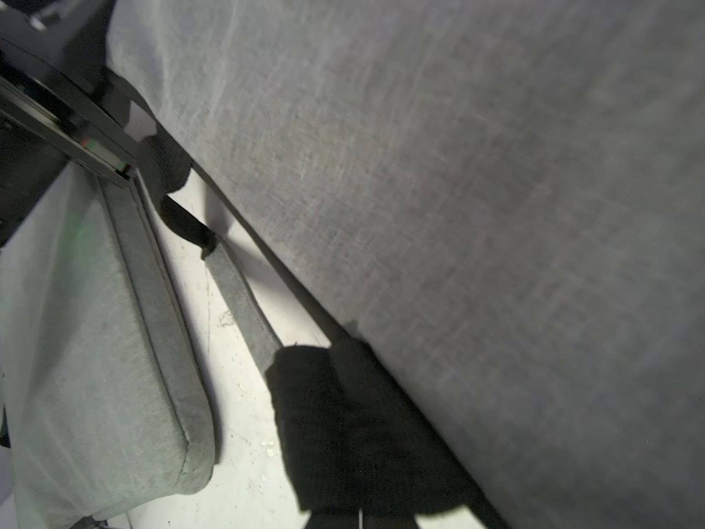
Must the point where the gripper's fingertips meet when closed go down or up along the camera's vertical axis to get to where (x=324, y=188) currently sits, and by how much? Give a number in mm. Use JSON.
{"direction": "up", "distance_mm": 70}

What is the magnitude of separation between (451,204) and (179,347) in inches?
7.51

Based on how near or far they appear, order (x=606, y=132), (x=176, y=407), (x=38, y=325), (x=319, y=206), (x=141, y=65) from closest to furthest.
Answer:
(x=606, y=132) → (x=319, y=206) → (x=141, y=65) → (x=176, y=407) → (x=38, y=325)

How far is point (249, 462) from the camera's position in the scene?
18.2 centimetres

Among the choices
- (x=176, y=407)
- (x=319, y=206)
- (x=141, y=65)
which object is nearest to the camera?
(x=319, y=206)

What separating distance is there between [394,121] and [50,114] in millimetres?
166

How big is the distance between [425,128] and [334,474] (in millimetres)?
79

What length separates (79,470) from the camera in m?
0.259

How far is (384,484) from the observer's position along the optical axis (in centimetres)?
6.6

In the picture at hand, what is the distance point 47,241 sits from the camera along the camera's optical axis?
24.9cm

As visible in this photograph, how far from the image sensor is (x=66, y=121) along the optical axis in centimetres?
14.5

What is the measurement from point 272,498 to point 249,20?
0.696 feet

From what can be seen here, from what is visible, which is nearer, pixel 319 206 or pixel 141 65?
pixel 319 206

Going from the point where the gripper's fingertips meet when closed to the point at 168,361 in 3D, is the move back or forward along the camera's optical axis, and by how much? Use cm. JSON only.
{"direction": "forward", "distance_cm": 8.9}

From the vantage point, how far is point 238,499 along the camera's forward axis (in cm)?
19.2

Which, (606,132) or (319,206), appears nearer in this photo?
(606,132)

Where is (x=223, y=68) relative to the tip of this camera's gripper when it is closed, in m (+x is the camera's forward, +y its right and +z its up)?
(0.007, -0.047, 0.113)

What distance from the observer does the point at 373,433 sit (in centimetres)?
8.0

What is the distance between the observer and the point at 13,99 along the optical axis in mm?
129

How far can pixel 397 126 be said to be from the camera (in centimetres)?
7.2

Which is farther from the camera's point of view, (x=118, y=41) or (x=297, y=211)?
(x=118, y=41)

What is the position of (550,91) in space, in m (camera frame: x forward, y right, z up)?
(0.060, 0.041, 0.033)

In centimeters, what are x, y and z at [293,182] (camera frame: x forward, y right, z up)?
(9.0, -1.8, 2.3)

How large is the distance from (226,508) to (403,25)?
263mm

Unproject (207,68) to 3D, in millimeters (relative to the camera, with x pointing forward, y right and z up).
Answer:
(108, -53, 67)

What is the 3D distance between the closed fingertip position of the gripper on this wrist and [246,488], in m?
0.138

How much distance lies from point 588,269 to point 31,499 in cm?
50.3
